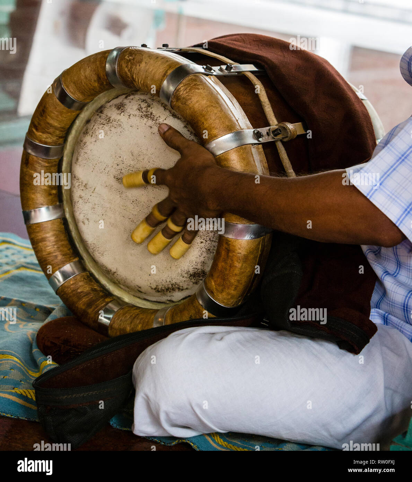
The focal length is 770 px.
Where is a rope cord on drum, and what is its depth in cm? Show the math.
Location: (263, 104)
Edges: (195, 46), (295, 176)
Size in the image = √((295 − 195)² + (176 − 46)²) = 164 px
Real size ≈ 24.0 cm
Depth = focal length × real size / size in the image = 770 × 24.0 / 164 = 112.7 cm
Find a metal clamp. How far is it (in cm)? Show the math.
Location: (199, 69)
Edges: (161, 85), (263, 70)
Size in the image = √((263 − 161)² + (85 − 70)²) = 103 px
Real size ≈ 14.5 cm
Depth = focal length × real size / size in the image = 770 × 14.5 / 103 = 108.4 cm
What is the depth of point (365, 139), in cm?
117.2
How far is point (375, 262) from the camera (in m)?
1.058
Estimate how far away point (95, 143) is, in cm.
122.6
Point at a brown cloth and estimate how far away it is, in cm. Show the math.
Location: (325, 151)
Edges: (287, 43), (340, 346)
Size in the image = √((340 − 287)² + (346 − 43)²) = 308 px
Real size ≈ 46.2 cm
Depth = focal length × real size / size in the image = 770 × 46.2 / 308 = 115.5 cm
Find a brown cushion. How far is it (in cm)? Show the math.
Location: (66, 338)
Edges: (37, 341), (106, 336)
Size in the image = √((106 − 37)² + (341 − 336)²) = 69 px
Real size ≈ 11.3 cm
Depth = focal length × real size / size in the image = 770 × 11.3 / 69 = 126.1 cm
